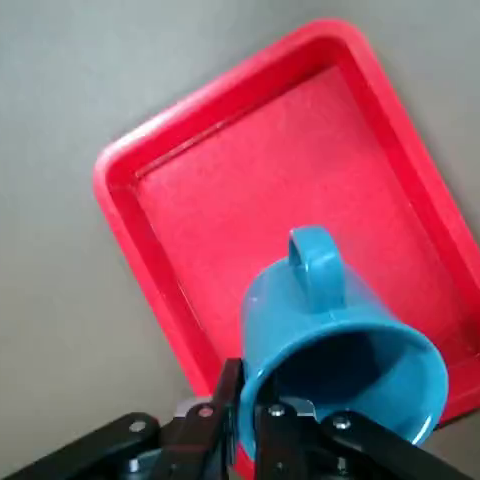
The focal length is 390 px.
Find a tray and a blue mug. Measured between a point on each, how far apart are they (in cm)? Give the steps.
Tray: at (300, 137), depth ≈ 34.3 cm
Blue mug: at (363, 372), depth ≈ 17.6 cm
Gap in the image plane ≈ 15.3 cm
Depth gap = 34.3 - 17.6 = 16.7 cm
Straight-line distance = √(gap in the image plane² + depth gap²) = √(15.3² + 16.7²) = 22.6 cm
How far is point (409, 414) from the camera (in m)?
0.146
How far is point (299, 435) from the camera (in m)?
0.097
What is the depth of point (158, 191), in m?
0.366
